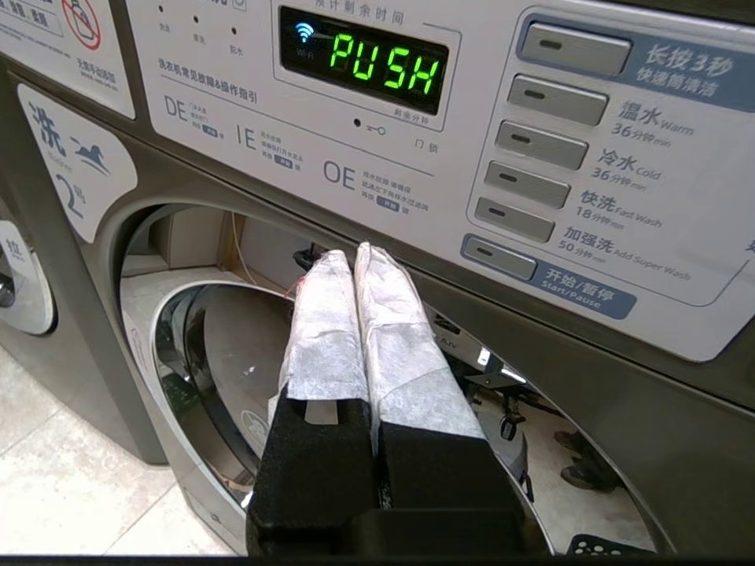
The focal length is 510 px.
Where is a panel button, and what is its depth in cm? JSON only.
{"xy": [561, 45], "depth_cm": 14.9}
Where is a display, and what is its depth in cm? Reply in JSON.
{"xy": [390, 65], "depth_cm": 18.3}
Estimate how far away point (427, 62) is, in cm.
17.5
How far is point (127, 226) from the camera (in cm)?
42.0
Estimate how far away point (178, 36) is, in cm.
23.4
